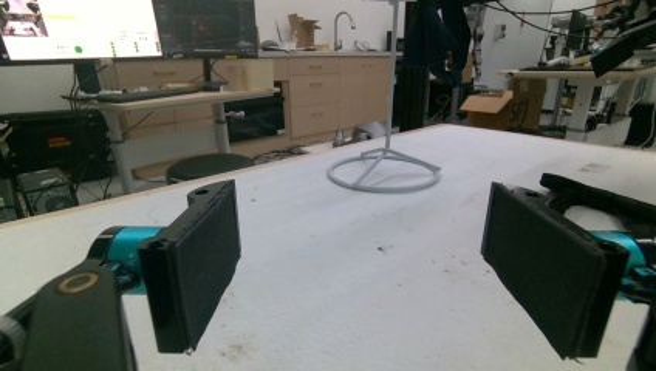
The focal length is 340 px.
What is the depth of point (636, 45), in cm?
32.8
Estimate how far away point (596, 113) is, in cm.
209.9
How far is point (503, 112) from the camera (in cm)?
214.9
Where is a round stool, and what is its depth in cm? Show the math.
Pixel: (206, 166)
Endpoints: (166, 174), (246, 156)
Size in pixels = sqrt((246 - 166)^2 + (174 - 156)^2) = 82 px
Real size ≈ 30.0 cm
Distance = focal length * real size / size in pixels = 340 * 30.0 / 82 = 124.4 cm
